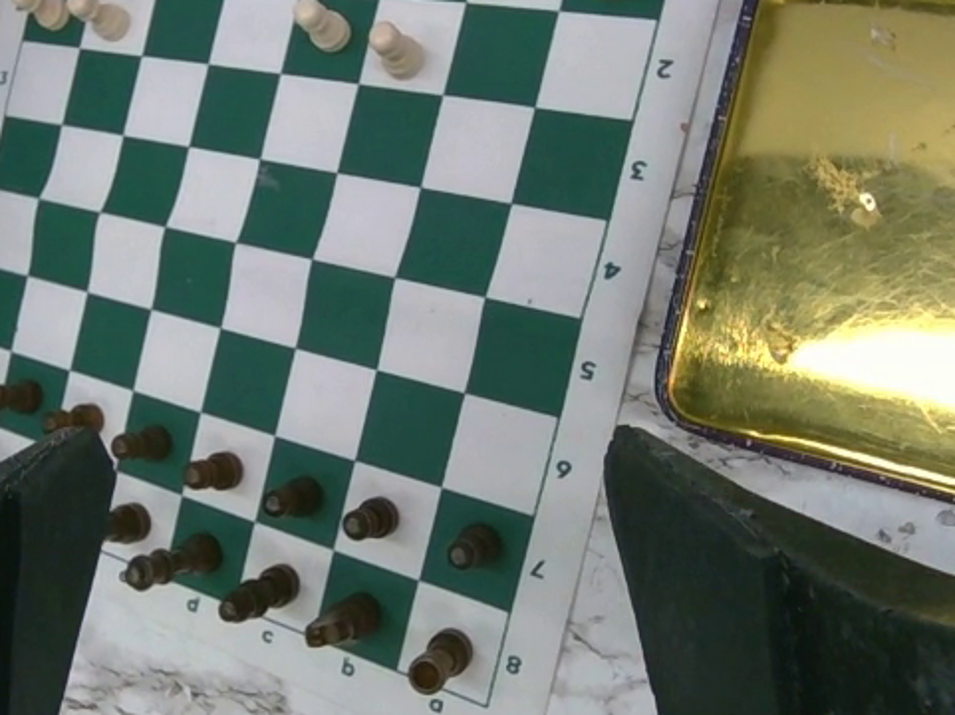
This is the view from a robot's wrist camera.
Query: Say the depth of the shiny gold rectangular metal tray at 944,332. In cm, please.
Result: 26.8 cm
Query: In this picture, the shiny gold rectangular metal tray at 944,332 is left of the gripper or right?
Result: right
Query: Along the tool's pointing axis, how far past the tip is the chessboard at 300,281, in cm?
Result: 16.5 cm
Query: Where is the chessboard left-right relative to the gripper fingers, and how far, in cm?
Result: left 2.8 cm
